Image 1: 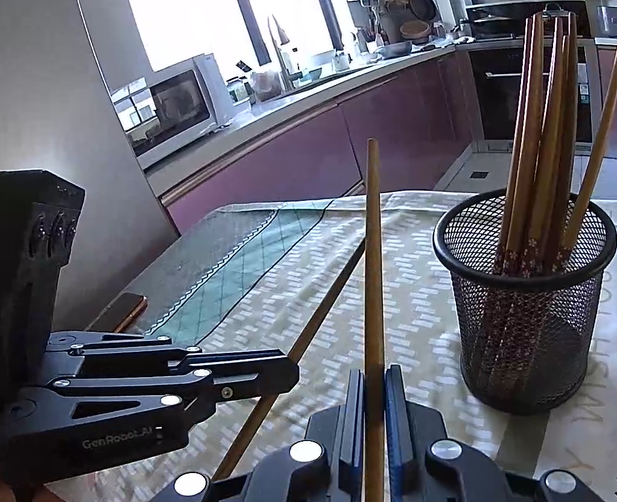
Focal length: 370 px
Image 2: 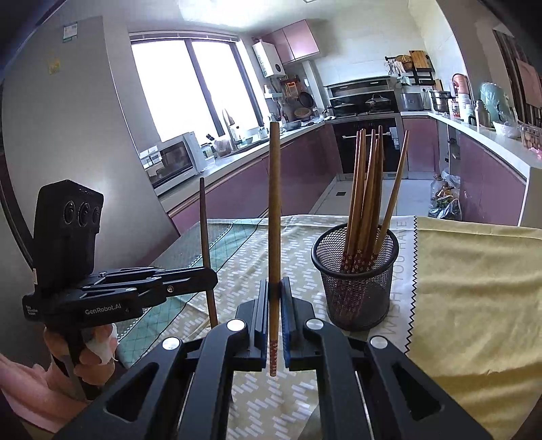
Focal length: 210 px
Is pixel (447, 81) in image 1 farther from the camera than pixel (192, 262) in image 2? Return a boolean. true
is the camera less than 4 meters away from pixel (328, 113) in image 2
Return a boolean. true
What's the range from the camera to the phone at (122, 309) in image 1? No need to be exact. ~0.44 meters
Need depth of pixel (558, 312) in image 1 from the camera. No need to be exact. ~0.12 meters
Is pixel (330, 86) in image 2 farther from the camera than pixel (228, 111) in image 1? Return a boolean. true
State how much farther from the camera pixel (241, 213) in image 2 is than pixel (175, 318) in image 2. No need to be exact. ~0.81 meters
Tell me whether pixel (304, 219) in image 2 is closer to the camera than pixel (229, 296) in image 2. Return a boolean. false
